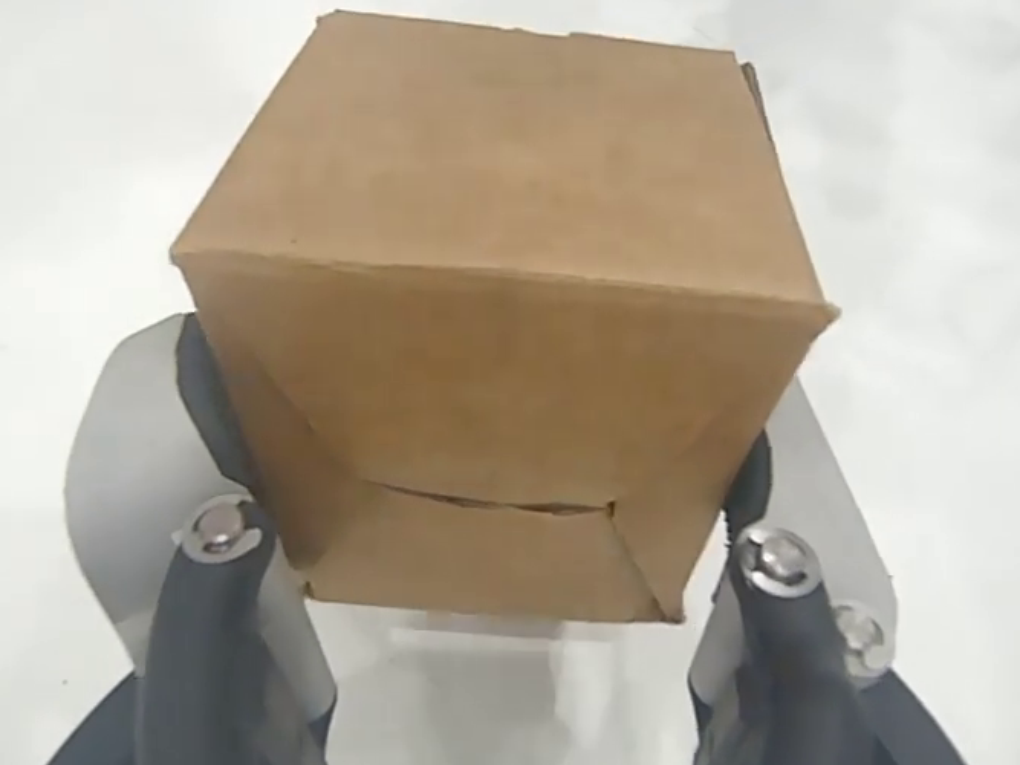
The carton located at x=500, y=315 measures 7.7 cm across.
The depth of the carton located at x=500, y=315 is 8.9 cm.
